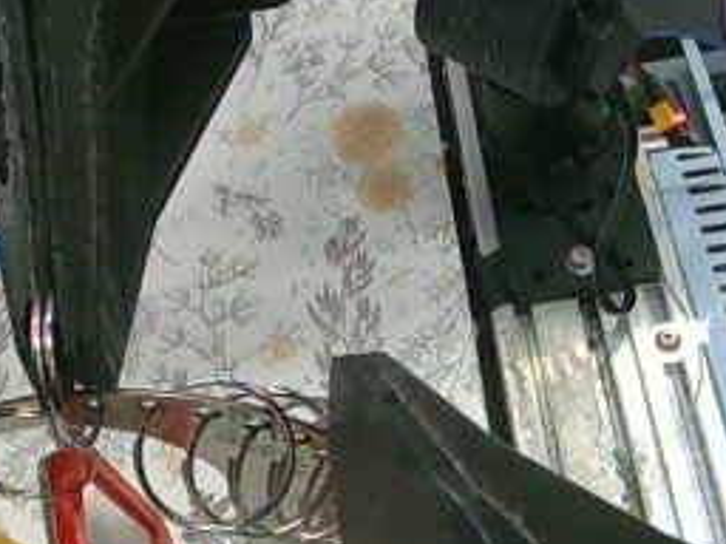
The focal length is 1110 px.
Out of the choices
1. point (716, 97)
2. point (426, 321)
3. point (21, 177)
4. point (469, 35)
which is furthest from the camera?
point (716, 97)

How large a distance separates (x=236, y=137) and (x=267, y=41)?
0.072m

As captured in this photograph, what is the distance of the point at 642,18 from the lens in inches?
24.89

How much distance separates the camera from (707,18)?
24.50 inches

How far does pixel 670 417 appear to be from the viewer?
20.42 inches

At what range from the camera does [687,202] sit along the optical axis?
22.52 inches

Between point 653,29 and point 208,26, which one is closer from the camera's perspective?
point 208,26

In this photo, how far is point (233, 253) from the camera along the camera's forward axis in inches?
23.50

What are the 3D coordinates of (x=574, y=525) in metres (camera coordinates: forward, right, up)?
(0.092, 0.016, -0.020)

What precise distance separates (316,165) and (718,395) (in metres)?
0.235

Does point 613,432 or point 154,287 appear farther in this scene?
point 154,287

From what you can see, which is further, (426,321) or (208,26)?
(426,321)

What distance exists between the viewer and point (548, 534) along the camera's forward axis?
0.291 ft

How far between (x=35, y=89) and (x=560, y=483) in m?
0.078

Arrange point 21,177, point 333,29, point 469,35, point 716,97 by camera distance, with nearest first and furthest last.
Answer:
point 21,177
point 469,35
point 716,97
point 333,29

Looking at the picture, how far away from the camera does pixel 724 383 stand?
1.719 feet

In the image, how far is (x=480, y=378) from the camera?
0.548 meters

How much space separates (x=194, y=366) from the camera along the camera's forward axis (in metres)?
0.567

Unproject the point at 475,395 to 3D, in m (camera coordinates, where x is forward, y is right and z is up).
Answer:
(0.537, 0.050, -0.058)

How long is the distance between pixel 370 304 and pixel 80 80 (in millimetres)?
438

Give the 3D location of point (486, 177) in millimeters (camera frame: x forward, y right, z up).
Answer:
(592, 62, 50)

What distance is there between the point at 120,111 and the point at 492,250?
17.13 inches

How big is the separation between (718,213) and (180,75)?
0.437 metres
